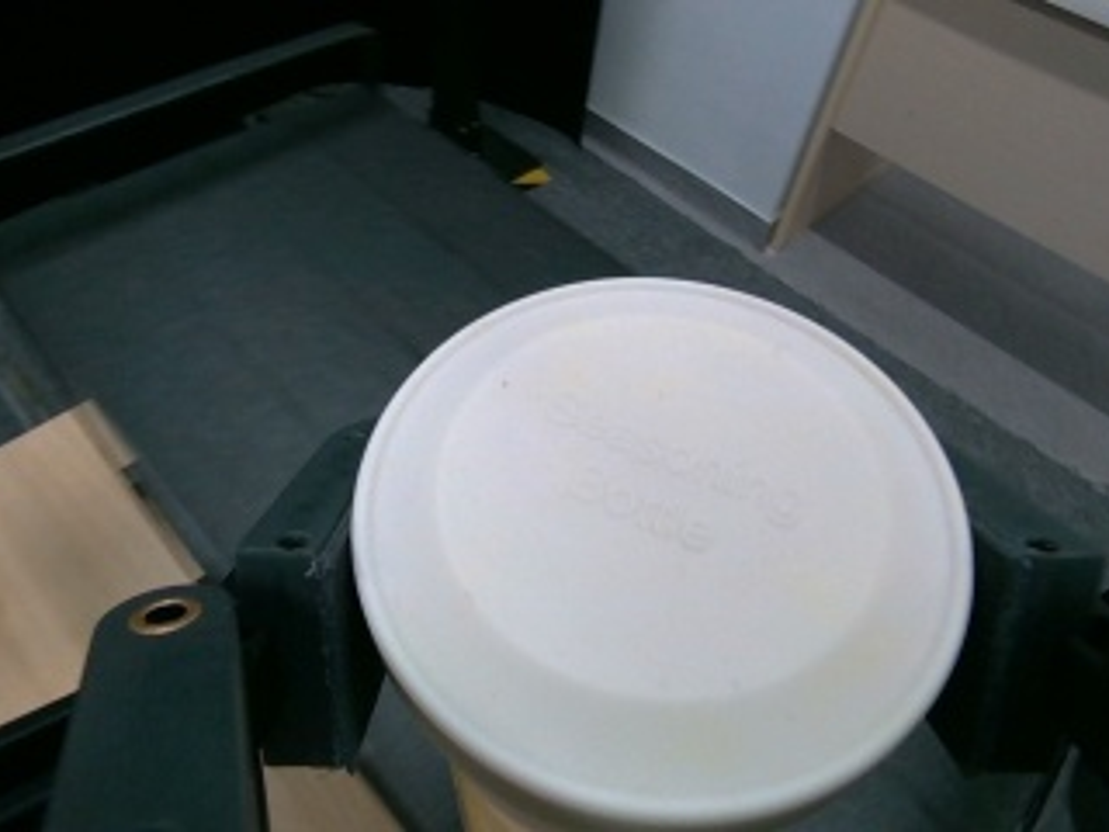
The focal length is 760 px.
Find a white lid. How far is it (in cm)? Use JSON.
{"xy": [663, 532], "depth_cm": 7.5}
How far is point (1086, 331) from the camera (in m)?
1.842
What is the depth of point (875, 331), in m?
1.789
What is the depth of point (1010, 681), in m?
0.076
